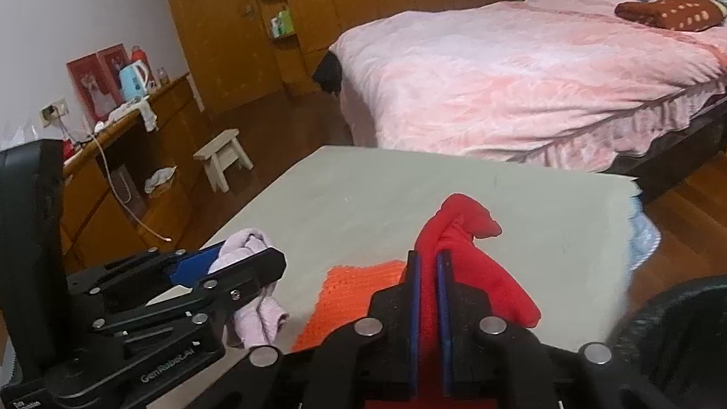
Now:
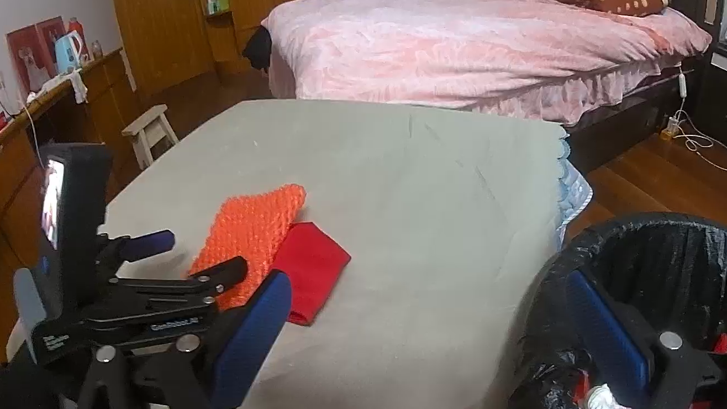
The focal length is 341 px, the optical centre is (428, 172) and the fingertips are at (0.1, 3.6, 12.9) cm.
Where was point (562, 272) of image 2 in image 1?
[626, 346]
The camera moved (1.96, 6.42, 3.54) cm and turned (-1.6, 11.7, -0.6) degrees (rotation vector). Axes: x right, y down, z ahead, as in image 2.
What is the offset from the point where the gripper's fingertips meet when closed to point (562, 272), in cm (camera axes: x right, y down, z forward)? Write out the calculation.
Match in image 1: (626, 346)
Lens distortion: too large to triangulate
Depth ≈ 20.6 cm
Right of the camera ≈ 8.9 cm
Down from the camera ≈ 6.6 cm
From the fingertips = (right, down, depth) − fingertips = (8.9, 6.6, 20.6) − (0.1, 3.6, 12.9) = (8.8, 3.0, 7.7) cm
Between the fingers? no
